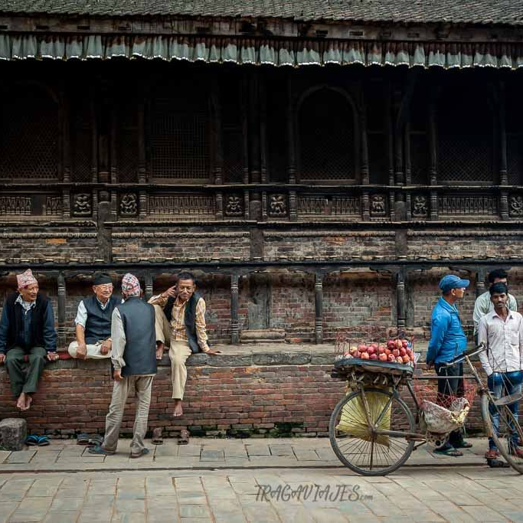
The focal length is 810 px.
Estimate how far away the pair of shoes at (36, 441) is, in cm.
852.3
